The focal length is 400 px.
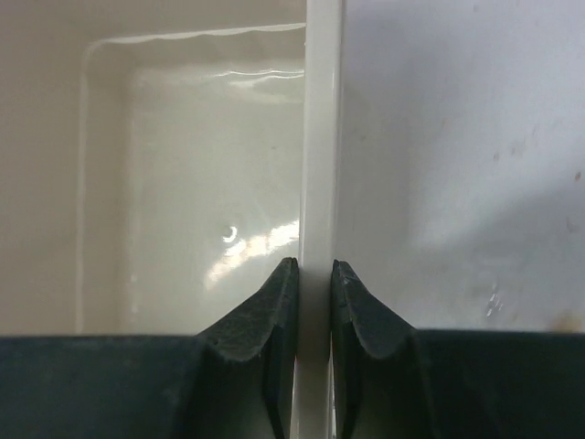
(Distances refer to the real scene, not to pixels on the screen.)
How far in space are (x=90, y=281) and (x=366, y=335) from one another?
270 millimetres

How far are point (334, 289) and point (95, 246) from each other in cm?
23.8

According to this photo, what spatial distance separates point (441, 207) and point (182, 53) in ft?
0.698

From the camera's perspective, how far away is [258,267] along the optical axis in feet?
0.952

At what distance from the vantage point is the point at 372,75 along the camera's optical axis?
266mm

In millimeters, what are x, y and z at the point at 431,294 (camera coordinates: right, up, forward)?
(90, -48, 248)

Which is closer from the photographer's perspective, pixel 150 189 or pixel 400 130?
pixel 400 130

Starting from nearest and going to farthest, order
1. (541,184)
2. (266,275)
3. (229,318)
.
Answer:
(229,318), (541,184), (266,275)

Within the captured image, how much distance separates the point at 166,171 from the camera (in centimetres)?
30.8

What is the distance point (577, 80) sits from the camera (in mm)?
217

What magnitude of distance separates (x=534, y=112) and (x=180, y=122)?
0.242m

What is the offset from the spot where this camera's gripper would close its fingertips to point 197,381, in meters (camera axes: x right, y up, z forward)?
(-0.017, 0.003, -0.112)

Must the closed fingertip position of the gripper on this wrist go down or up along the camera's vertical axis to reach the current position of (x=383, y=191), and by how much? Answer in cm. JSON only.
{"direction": "up", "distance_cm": 3.7}

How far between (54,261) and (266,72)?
0.193m

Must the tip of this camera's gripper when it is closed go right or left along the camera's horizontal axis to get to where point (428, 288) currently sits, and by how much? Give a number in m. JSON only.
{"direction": "right", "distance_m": 0.079}

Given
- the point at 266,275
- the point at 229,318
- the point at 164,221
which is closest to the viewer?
the point at 229,318

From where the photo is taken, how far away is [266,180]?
0.289 metres

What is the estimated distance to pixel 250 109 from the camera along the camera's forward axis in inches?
11.49

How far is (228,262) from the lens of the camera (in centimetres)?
29.6

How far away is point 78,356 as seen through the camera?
0.034 meters

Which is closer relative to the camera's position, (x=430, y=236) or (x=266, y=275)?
(x=430, y=236)

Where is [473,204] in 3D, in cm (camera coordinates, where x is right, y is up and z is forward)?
(11.3, 0.9, 24.0)

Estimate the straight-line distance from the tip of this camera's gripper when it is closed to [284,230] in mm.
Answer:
138

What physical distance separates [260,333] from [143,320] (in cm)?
26.2

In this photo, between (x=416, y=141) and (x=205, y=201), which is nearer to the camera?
(x=416, y=141)

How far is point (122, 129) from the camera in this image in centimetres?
31.1

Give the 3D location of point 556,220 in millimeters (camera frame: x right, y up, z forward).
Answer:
(155, -1, 221)
